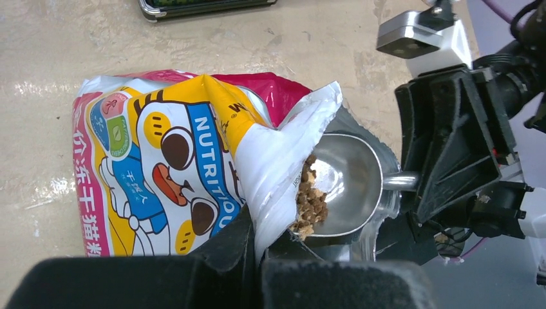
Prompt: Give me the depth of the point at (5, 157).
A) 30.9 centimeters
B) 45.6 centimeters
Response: A

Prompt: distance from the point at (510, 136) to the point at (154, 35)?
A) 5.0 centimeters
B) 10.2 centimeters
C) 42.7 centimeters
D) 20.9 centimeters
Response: C

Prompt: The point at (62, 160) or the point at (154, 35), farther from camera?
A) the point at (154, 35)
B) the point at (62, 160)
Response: A

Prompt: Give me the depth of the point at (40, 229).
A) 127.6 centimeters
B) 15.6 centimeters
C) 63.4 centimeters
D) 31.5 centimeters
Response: D

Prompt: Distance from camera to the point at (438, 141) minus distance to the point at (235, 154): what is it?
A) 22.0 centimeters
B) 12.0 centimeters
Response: B

